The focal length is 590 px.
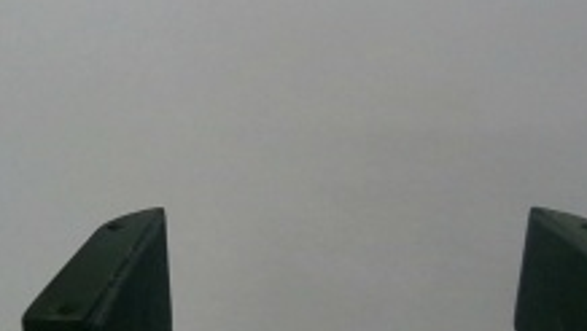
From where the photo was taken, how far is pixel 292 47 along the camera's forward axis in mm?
263

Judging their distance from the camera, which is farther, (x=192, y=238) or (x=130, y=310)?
(x=192, y=238)

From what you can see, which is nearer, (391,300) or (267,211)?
(391,300)

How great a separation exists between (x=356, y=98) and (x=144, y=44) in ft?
0.407

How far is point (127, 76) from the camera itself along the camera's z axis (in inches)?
11.32

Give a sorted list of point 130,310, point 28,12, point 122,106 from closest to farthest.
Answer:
1. point 130,310
2. point 122,106
3. point 28,12

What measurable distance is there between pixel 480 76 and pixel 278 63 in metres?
0.085

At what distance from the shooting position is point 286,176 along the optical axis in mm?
220

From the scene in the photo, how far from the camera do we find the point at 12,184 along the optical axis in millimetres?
266

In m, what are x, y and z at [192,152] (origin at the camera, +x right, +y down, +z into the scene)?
(-0.042, -0.005, 0.243)

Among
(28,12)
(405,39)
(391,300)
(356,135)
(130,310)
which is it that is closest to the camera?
(130,310)

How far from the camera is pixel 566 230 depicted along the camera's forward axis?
0.091 metres

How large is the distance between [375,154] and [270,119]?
0.049m

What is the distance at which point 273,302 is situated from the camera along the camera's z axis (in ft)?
0.620

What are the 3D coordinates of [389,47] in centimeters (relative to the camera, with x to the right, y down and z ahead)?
(3.9, -4.8, 24.6)

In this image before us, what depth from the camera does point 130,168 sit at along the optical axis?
248 mm

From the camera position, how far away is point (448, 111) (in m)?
0.217

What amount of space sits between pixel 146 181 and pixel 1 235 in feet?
0.229

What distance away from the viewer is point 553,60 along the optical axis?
21.8cm

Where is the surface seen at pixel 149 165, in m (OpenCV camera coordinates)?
(-0.060, 0.000, 0.246)

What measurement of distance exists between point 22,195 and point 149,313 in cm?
19.9

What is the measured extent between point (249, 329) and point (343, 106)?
96 mm

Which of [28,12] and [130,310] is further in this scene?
[28,12]
